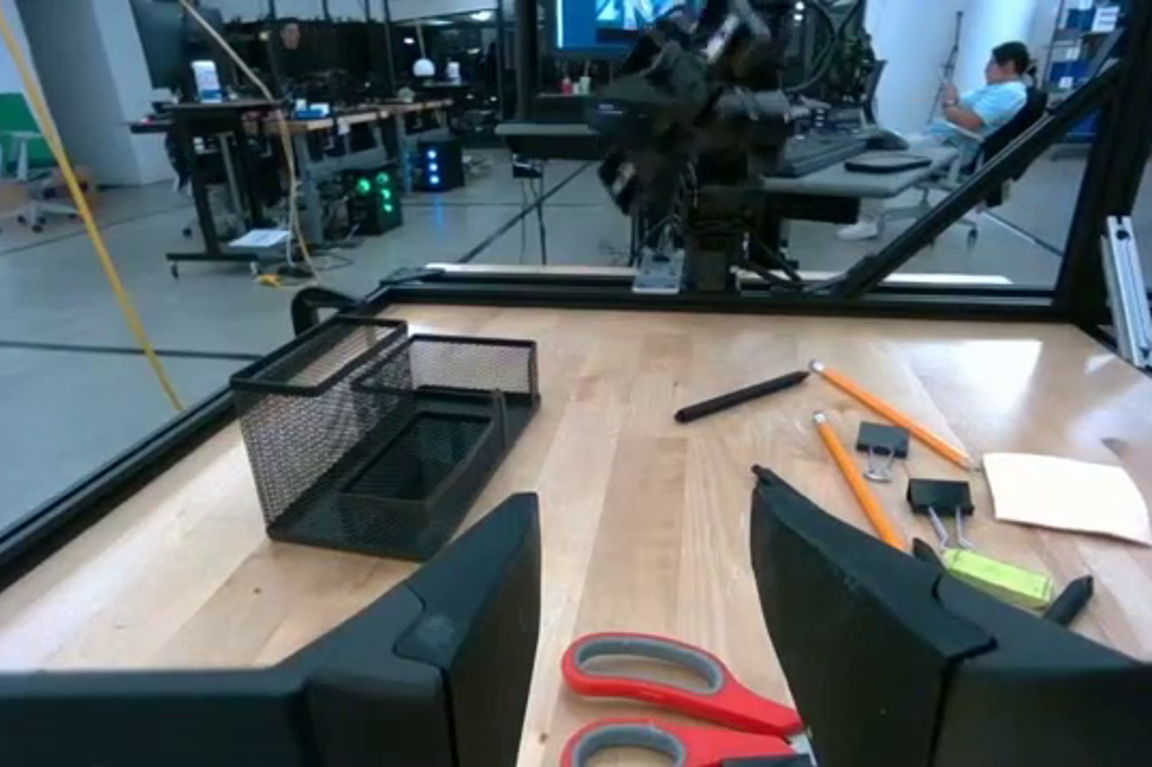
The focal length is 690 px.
If paint floods the photo upward from the bottom, does the binder clip located at <881, 439> stay clear of it longer than the green eraser located at <1029, 588>?

yes

Would you need to subtract from the organizer located at <387, 413>'s x-coordinate to reach the centre's x?

no

If the image centre were the origin and the x-axis pointed left, would the organizer located at <387, 413>'s x value be positive or negative?

positive

